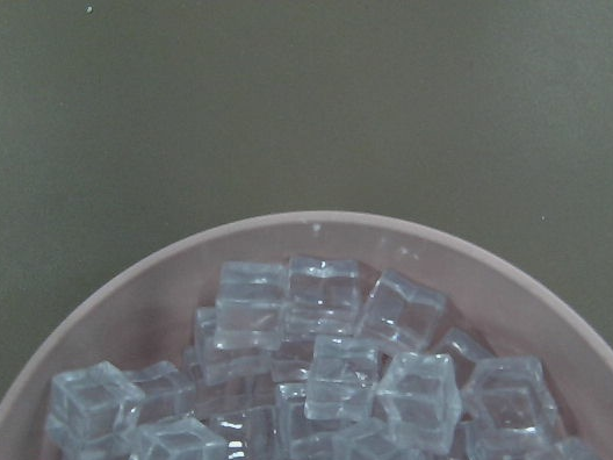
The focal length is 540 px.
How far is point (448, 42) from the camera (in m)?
0.28
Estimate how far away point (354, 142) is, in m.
0.27
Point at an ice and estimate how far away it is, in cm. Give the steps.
Location: (418, 395)
Endpoints: (416, 447), (422, 354)
Span in pixels = √((422 − 416)² + (447 − 354)²) = 93 px
Actual span ≈ 3.0 cm
Depth = focal length × actual span / span in pixels = 540 × 3.0 / 93 = 17.4 cm
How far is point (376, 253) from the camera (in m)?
0.20
